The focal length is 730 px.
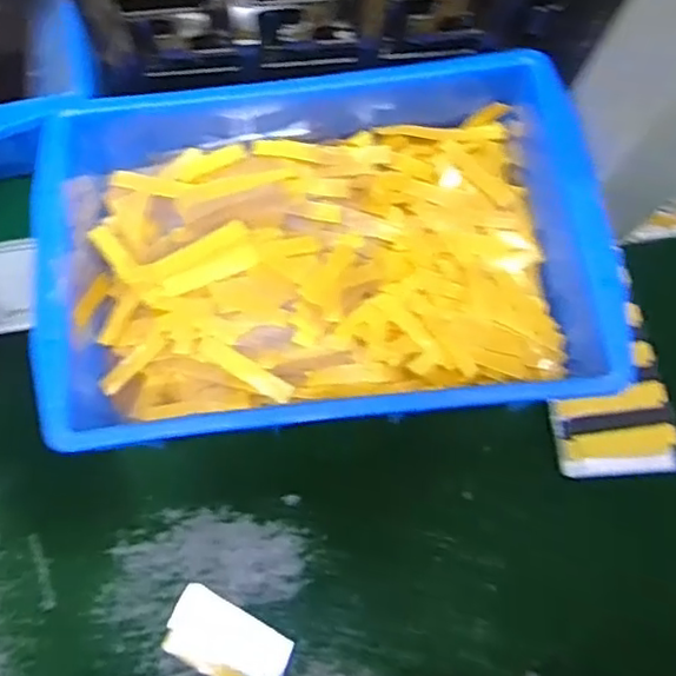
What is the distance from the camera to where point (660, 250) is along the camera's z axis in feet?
1.073

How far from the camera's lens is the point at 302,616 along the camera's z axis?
289 millimetres

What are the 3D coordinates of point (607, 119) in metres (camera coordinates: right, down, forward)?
(0.092, -0.076, 0.251)

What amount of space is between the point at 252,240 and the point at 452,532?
13.8 centimetres

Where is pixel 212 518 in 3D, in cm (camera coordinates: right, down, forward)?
(-5.0, 7.0, 29.6)

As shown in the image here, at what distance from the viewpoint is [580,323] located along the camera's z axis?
272mm

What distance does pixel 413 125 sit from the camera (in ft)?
0.997

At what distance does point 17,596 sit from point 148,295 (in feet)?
0.413

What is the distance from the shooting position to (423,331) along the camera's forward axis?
27.6 cm

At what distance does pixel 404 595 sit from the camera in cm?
29.2

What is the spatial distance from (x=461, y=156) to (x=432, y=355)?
87mm

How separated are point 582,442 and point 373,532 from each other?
0.089 meters

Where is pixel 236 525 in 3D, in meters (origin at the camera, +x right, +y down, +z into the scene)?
(-0.041, 0.072, 0.296)

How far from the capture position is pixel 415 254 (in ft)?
0.951

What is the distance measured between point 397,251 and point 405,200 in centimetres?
2.3

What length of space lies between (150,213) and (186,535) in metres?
0.130

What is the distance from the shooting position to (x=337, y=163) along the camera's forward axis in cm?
30.5

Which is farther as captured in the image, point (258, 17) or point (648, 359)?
point (648, 359)

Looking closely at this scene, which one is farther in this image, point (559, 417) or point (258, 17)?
point (559, 417)

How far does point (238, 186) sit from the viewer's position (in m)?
0.294

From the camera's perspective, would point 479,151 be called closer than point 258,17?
No
